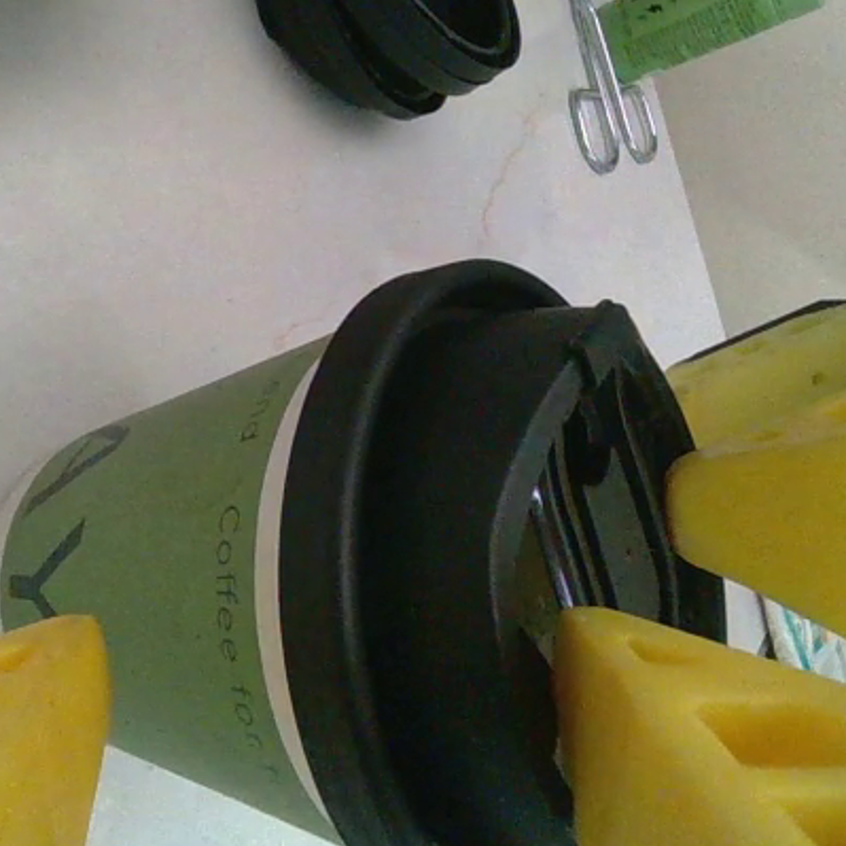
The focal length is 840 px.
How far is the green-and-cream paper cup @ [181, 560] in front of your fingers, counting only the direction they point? 0.019 meters
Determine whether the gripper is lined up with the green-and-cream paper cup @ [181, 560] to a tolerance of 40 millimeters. Yes
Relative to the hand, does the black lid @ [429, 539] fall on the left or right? Right
